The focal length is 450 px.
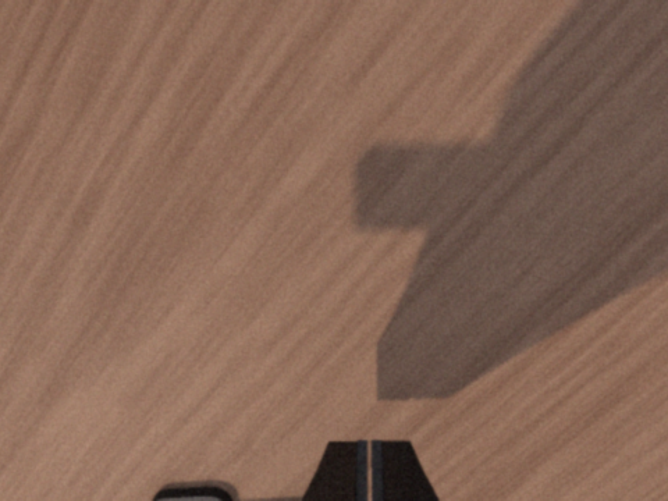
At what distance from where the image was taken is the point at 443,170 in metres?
0.095

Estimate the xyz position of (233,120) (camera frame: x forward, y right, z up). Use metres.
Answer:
(0.094, -0.020, 0.026)

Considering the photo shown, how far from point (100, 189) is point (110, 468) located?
80 millimetres

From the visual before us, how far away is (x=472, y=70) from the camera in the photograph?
87 millimetres

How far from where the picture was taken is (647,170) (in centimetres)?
9.3

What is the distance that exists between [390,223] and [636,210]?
55 millimetres

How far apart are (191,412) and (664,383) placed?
12.5 centimetres

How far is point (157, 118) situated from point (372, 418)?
0.089 metres

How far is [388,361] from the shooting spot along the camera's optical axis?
11.4 cm

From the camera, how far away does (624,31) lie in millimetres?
83

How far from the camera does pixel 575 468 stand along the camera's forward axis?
0.125 m

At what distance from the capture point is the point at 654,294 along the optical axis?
103mm

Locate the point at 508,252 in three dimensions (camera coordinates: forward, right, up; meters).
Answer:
(0.101, 0.040, -0.001)

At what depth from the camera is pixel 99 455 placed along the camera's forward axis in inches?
5.09

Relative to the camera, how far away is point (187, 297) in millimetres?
109

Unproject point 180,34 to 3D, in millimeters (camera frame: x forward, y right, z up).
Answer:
(88, -29, 41)

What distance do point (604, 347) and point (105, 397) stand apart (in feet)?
0.420

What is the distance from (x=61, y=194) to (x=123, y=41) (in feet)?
0.115
